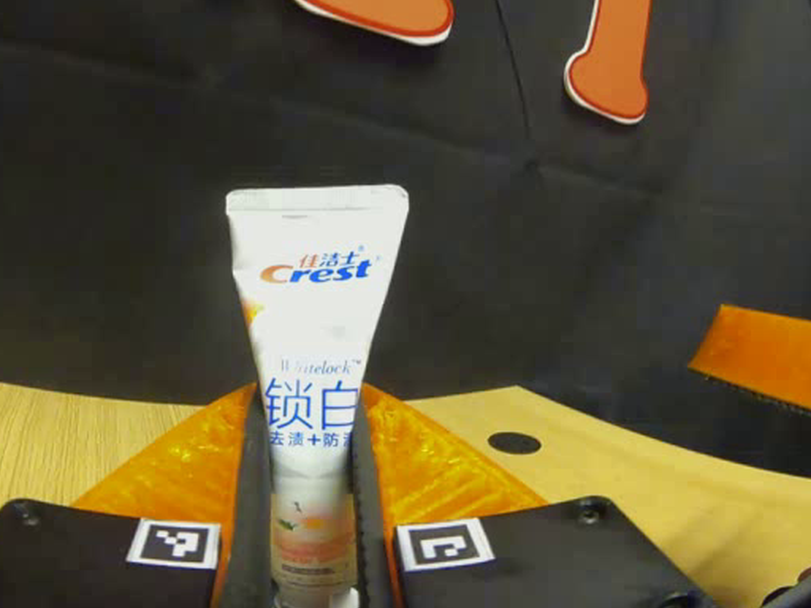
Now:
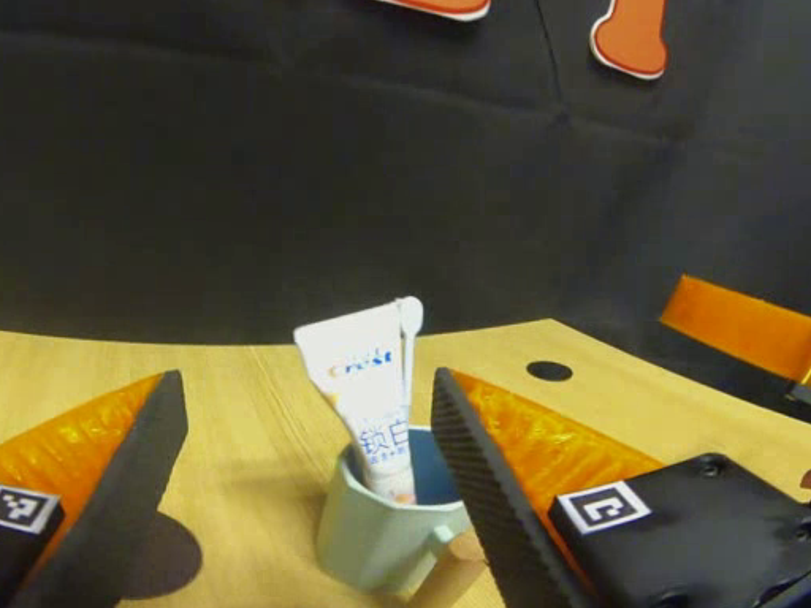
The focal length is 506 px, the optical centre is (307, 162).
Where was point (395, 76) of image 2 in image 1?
[337, 104]
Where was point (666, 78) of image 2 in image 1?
[646, 123]
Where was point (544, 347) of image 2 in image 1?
[509, 417]
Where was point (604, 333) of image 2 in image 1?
[578, 400]
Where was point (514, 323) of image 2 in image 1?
[475, 391]
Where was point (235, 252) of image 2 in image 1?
[142, 298]
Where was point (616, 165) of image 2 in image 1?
[593, 216]
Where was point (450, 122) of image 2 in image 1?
[401, 160]
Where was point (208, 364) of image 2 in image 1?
[117, 420]
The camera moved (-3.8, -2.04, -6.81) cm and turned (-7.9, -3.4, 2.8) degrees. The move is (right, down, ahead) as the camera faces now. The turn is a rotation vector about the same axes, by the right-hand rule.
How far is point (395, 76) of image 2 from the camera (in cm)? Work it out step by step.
Match in image 1: (337, 104)
Lens distortion: too large to triangulate
Depth by eye ≈ 47.0 cm
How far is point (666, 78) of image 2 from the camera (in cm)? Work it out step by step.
Match in image 1: (646, 123)
Lens distortion: too large to triangulate
Depth by eye ≈ 55.6 cm
